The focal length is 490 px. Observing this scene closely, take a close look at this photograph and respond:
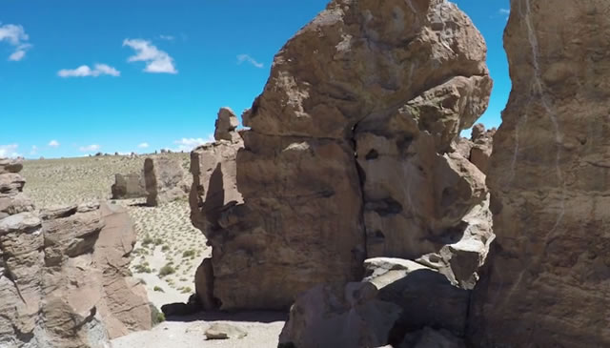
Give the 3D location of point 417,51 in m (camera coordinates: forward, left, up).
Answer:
(11.03, -2.55, 2.75)

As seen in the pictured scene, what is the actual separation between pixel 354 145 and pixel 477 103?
10.3 ft

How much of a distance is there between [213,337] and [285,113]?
5.33 m

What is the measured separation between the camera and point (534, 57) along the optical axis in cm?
624

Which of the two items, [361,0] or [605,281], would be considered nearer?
[605,281]

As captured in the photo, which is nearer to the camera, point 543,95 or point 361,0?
point 543,95

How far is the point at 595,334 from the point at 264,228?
798 centimetres

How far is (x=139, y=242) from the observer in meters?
24.2

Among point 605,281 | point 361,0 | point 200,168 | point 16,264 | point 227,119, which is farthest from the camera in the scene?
point 227,119

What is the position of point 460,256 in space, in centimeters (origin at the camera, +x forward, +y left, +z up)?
(1099, -350, -186)

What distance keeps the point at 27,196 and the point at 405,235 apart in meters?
7.95

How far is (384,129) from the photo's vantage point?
11312 mm

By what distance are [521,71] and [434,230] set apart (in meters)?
5.50

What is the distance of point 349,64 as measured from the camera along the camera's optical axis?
11.3 meters

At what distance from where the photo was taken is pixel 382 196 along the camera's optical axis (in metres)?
11.6

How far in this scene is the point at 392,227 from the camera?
11.3m

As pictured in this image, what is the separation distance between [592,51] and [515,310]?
335 centimetres

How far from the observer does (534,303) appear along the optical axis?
245 inches

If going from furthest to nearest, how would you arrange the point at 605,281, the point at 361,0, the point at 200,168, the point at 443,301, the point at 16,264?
the point at 200,168 → the point at 361,0 → the point at 16,264 → the point at 443,301 → the point at 605,281

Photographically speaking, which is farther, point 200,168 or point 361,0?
point 200,168

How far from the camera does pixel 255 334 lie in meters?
10.9

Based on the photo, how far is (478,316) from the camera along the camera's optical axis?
6.83 metres

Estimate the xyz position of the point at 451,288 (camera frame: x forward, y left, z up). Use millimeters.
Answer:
(7691, -2300, -1798)
